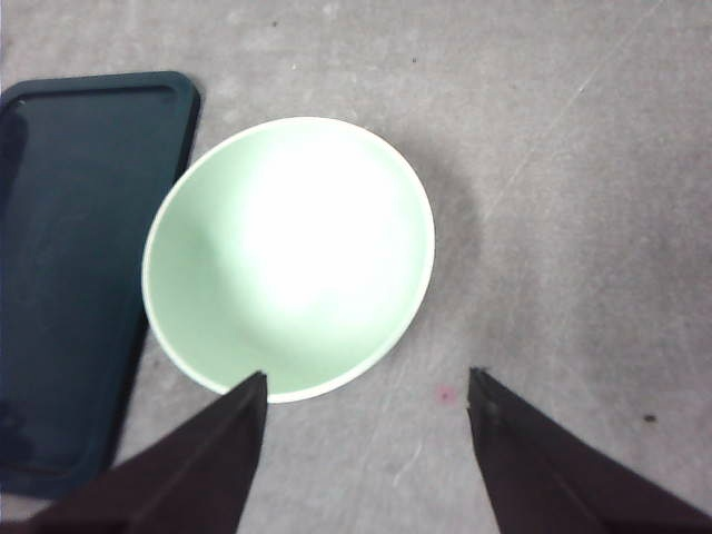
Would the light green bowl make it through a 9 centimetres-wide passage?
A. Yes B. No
B

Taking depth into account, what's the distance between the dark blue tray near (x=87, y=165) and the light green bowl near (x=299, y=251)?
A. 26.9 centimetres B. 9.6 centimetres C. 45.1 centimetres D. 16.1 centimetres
D

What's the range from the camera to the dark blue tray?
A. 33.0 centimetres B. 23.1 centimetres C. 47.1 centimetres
A

